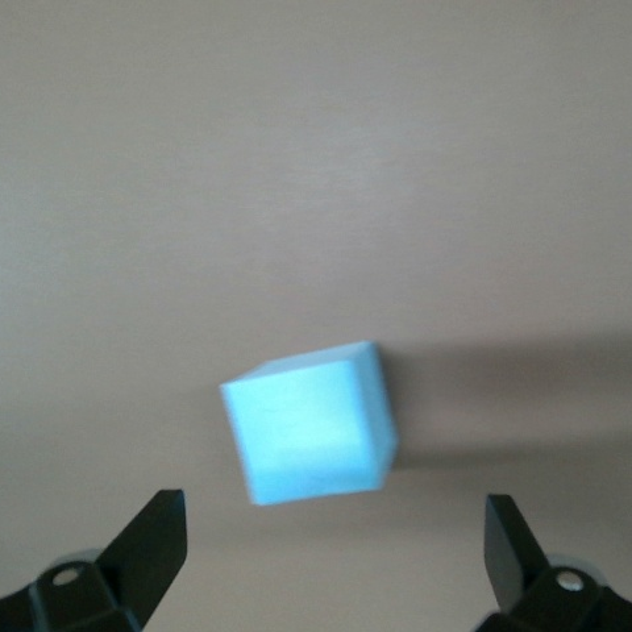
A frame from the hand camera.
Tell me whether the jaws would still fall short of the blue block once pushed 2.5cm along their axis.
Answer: Yes
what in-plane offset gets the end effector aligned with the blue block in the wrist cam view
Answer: 1.6cm to the left and 1.1cm up, then it's aligned.
